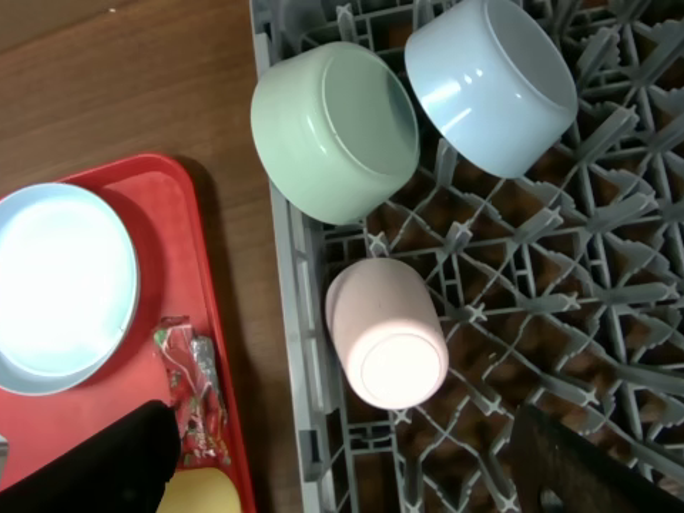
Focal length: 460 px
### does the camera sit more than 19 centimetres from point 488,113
yes

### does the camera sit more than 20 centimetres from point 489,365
yes

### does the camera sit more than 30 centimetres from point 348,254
yes

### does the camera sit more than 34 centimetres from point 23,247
yes

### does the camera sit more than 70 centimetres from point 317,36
no

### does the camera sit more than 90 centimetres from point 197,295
no

